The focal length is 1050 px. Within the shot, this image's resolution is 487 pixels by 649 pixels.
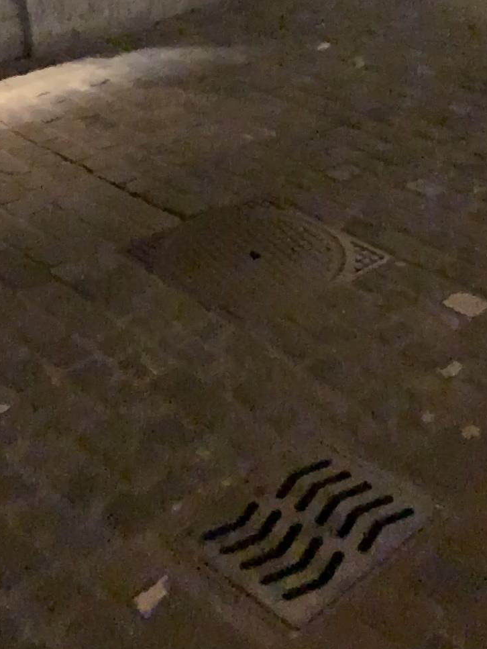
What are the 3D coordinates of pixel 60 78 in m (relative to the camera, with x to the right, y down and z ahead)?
(-0.67, -0.90, 3.82)

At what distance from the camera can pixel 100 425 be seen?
2.11m

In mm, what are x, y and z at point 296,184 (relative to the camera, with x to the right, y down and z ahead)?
(154, -409, 3055)

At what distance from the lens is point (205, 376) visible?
226 centimetres

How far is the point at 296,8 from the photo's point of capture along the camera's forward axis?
4.50 metres

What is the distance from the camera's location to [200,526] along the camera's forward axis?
1.87 m

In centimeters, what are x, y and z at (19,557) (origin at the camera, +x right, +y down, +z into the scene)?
(-38, 39, 181)

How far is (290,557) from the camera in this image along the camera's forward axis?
5.92 ft

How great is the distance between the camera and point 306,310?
2.48m

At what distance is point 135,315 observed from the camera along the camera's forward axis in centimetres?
246

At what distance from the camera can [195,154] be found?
323 cm

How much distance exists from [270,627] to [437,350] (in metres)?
0.88

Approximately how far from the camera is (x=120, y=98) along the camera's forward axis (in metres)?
3.63
